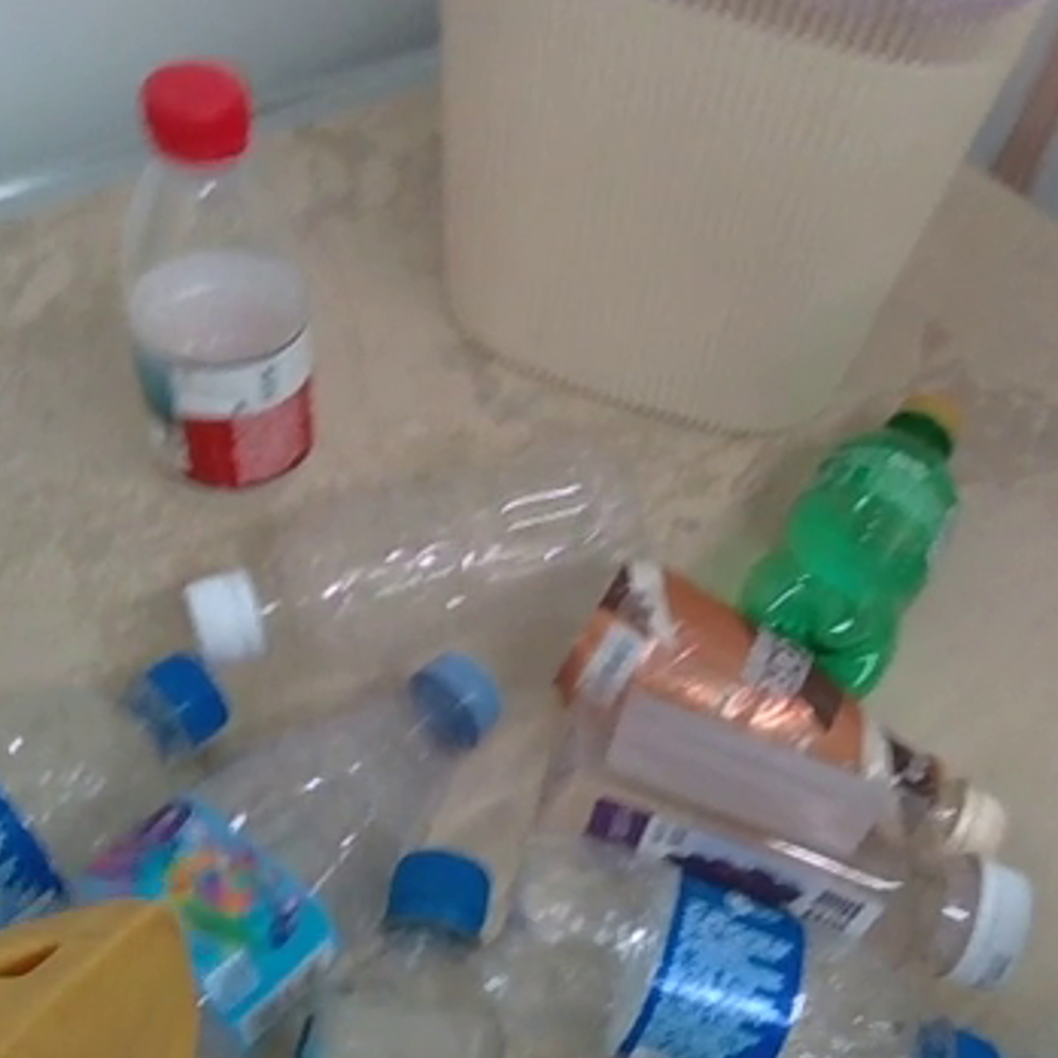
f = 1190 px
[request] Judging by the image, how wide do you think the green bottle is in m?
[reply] 0.055 meters
